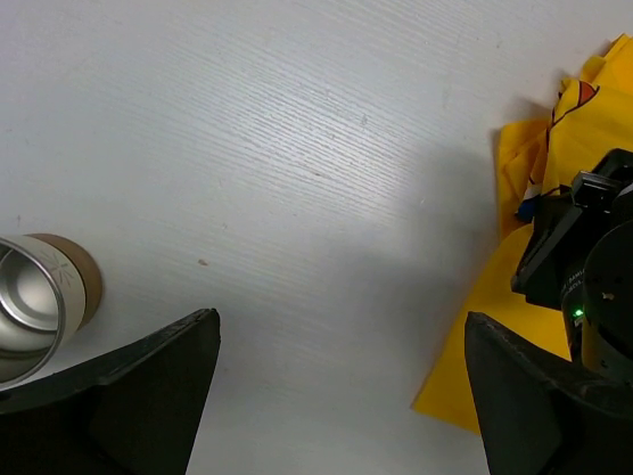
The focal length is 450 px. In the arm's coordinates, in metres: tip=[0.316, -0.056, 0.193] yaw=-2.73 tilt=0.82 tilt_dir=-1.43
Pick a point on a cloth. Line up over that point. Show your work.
Cloth: at (621, 104)
Spot straight below the gripper: (282, 269)
Offset right in the image ≈ 0.219 m
Offset up in the image ≈ 0.113 m
Image right, in the arm's axes = (cos(yaw), sin(yaw)) = (cos(-2.73), sin(-2.73)) = (-0.916, -0.400)
Image up, in the arm's axes = (-sin(yaw), cos(yaw)) = (0.400, -0.916)
Move = offset right × image right + offset up × image up = 0.219 × (-0.916, -0.400) + 0.113 × (0.400, -0.916) = (-0.155, -0.191) m
Goal = tip + move = (0.316, -0.056) + (-0.155, -0.191) = (0.161, -0.247) m
Distance to move = √((-0.155)² + (-0.191)²) = 0.246 m
Lined up to begin with (within 0.02 m)? 0.246 ≥ 0.02, so no
